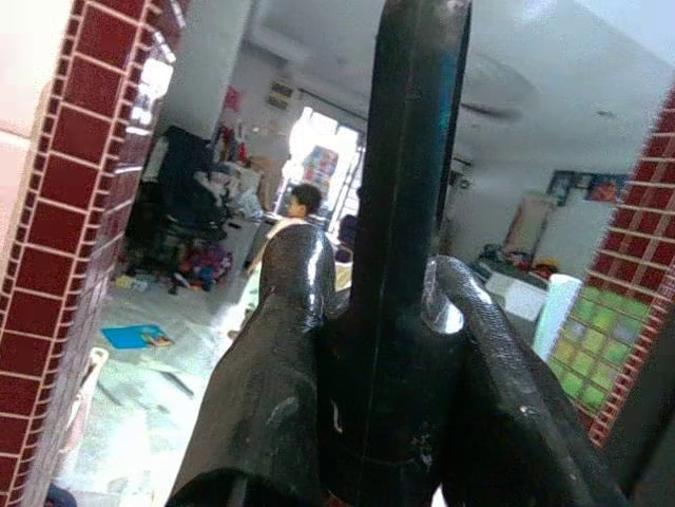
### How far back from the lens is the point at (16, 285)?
16.7 inches

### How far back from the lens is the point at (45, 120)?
15.5 inches

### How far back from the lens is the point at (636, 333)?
30.0 inches

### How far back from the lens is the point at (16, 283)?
16.7 inches

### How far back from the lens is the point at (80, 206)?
16.6 inches

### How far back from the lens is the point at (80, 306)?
18.6 inches

